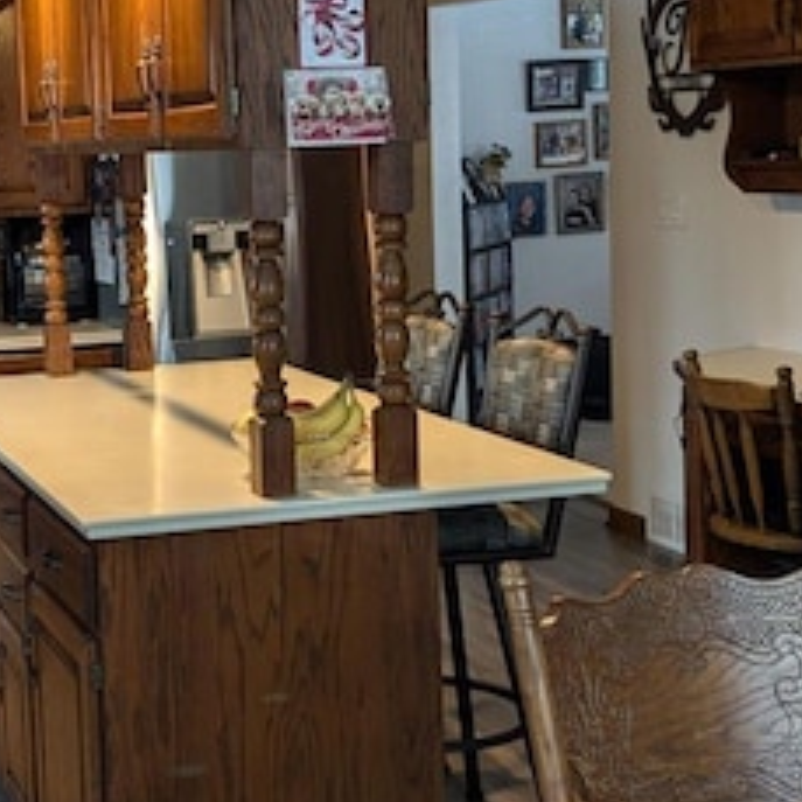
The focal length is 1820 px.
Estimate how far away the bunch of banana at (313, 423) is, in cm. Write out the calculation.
Edges: (241, 447), (369, 409)
Physical size ≈ 24.8 cm
Apparent size = √((369 − 241)² + (447 − 409)²) = 134 px
Distance = focal length × physical size / apparent size = 1820 × 24.8 / 134 = 336.8 cm
